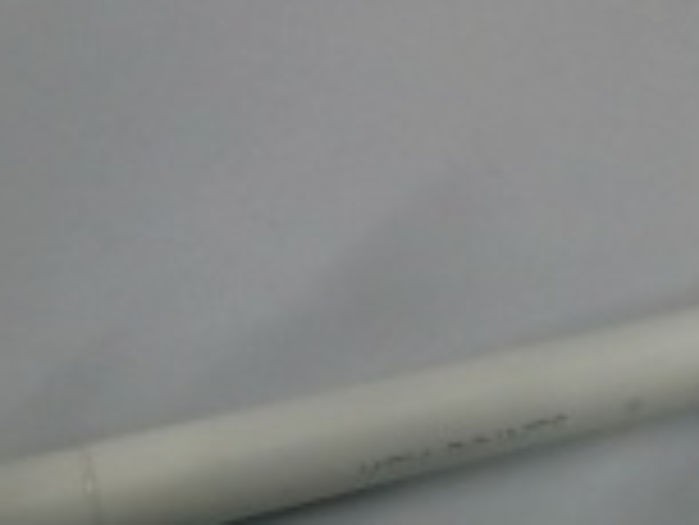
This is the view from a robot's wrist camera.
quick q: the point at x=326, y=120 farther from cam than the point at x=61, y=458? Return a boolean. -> True
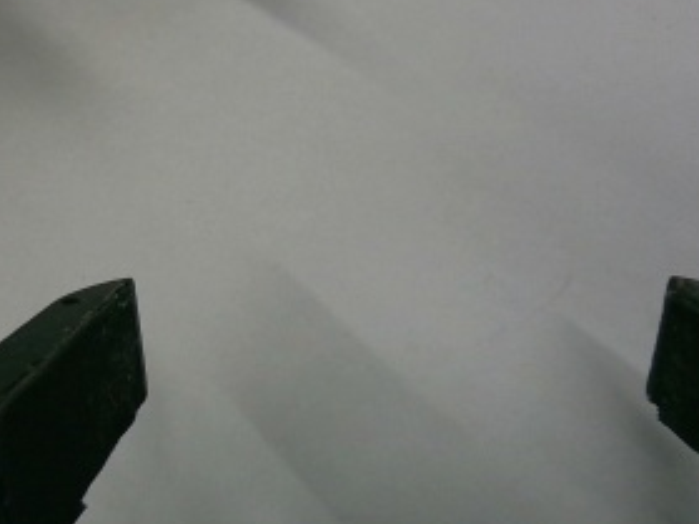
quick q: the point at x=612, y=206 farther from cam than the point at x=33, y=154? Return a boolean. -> False
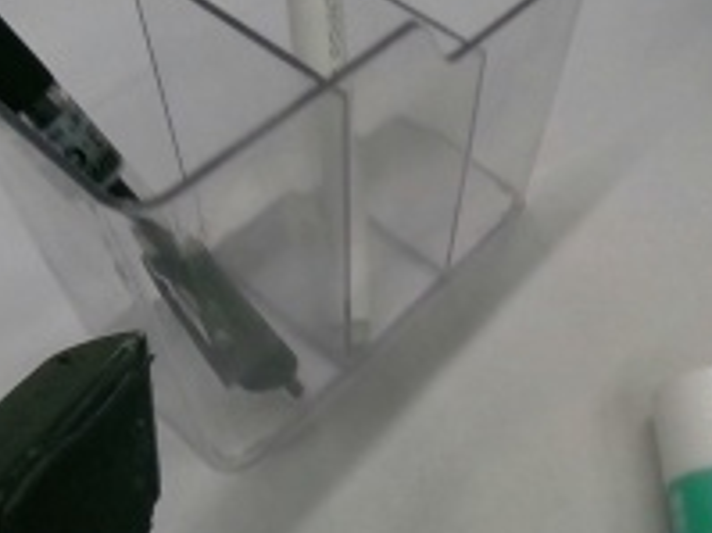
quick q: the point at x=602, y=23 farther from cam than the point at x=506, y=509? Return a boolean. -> True
